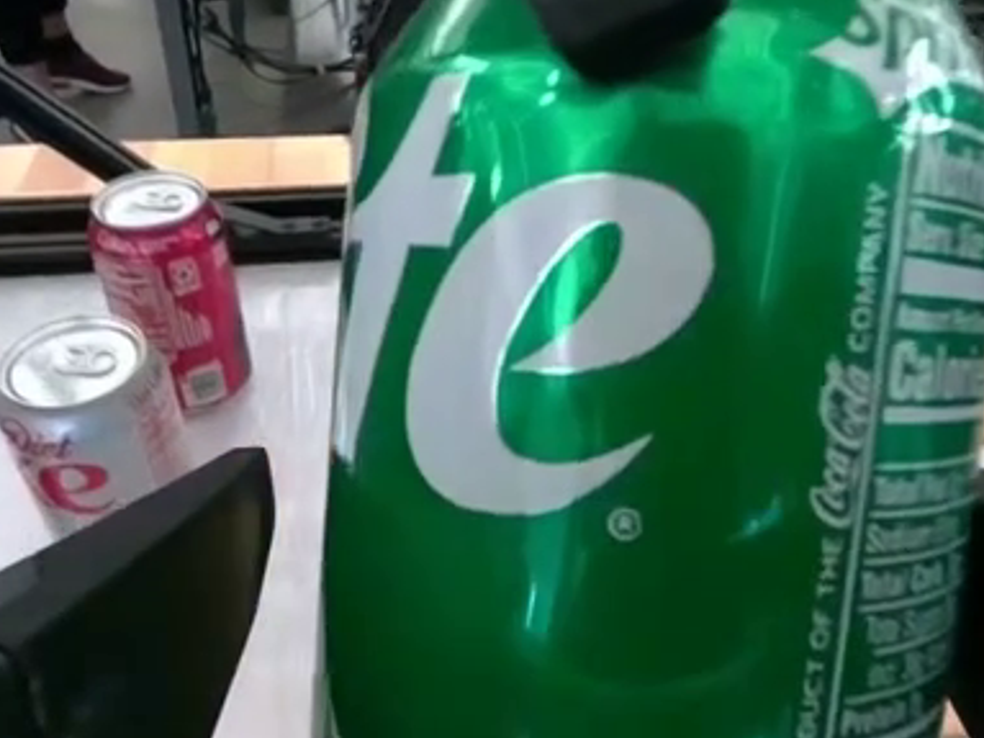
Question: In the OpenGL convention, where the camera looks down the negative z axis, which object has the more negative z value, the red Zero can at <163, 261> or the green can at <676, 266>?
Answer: The red Zero can

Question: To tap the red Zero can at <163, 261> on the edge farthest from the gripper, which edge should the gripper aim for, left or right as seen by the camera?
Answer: Left

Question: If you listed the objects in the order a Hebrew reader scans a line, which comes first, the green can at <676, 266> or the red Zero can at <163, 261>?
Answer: The green can

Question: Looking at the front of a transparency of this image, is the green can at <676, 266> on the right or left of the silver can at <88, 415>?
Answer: Right

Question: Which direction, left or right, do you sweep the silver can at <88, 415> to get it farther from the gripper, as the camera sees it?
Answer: Left

